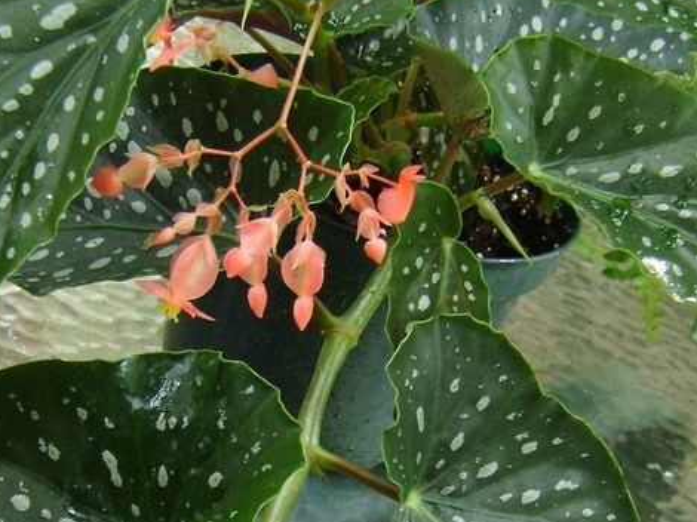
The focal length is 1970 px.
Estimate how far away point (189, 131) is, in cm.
66.0
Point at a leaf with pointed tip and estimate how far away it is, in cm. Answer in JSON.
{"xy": [42, 65], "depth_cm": 54.3}
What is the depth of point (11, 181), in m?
0.53
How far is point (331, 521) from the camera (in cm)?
78.7
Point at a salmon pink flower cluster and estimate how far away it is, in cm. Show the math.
Pixel: (258, 229)
Opposite edges: (95, 193), (407, 217)
Size in pixels = √((407 − 95)² + (217 − 193)²) = 313 px
True size ≈ 9.5 cm
Depth = focal length × true size ÷ size in pixels = 1970 × 9.5 ÷ 313 = 59.8 cm
